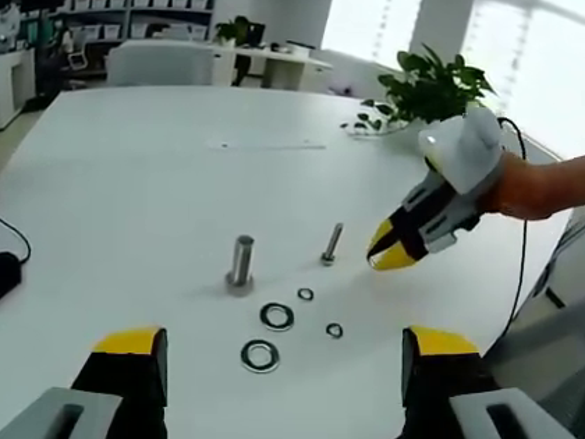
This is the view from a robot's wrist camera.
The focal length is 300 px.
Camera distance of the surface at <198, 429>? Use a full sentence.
The depth of the surface at <198, 429> is 18.6cm.

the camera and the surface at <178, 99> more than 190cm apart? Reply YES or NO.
NO

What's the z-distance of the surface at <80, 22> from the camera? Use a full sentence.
The distance from the camera to the surface at <80, 22> is 274.9cm.

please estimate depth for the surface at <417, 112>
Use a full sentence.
Looking through the camera, the surface at <417, 112> is about 86.0cm away.

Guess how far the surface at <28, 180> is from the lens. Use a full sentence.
The distance between the lens and the surface at <28, 180> is 36.3cm.

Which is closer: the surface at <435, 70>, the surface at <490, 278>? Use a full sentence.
Of the surface at <435, 70> and the surface at <490, 278>, the one in front from the camera's view is the surface at <490, 278>.

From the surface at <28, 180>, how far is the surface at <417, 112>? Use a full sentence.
As the crow flies, the surface at <28, 180> to the surface at <417, 112> is 104.6cm.

